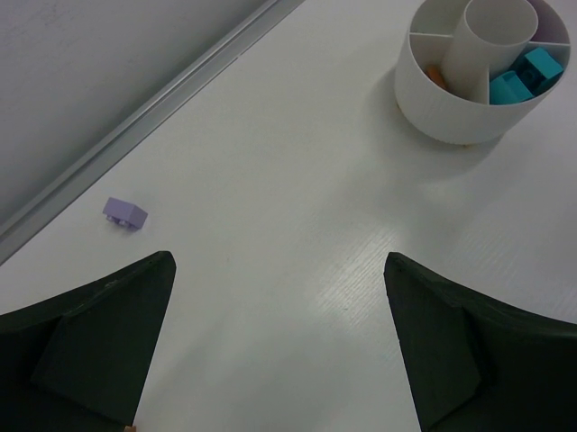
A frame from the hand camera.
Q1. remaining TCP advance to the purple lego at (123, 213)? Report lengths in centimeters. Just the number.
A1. 15.4

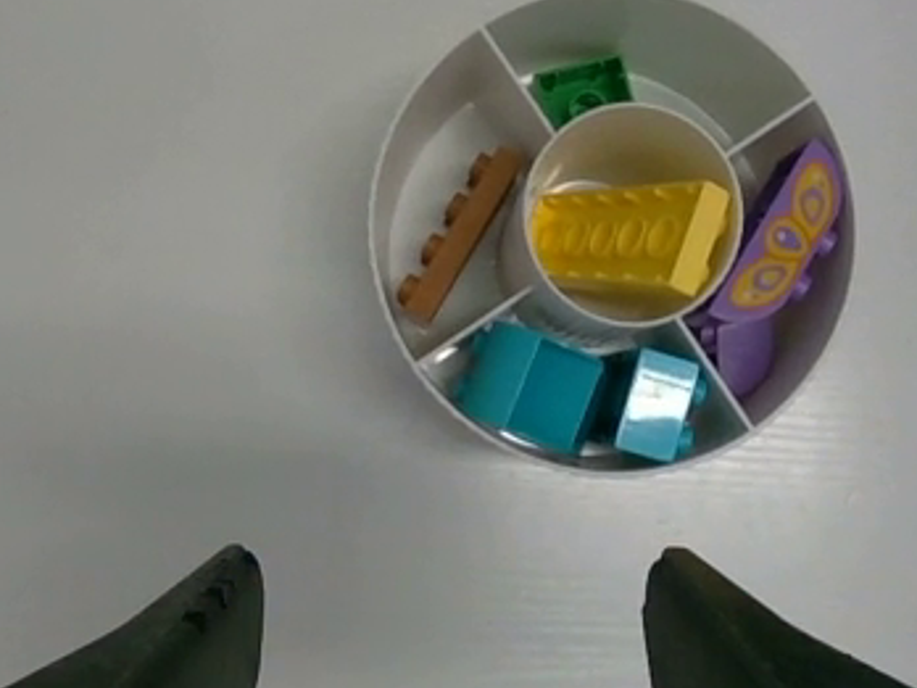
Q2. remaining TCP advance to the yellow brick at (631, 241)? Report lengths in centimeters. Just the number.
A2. 15.4

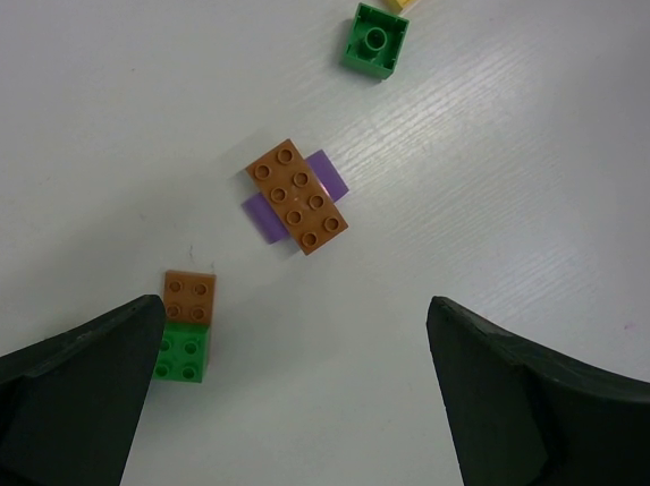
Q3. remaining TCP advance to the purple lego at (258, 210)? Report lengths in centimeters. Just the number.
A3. 11.6

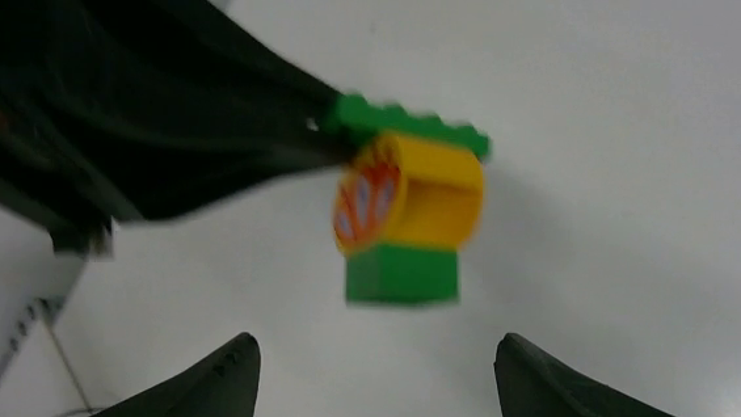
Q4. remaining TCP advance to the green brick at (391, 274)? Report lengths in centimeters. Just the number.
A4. 3.3

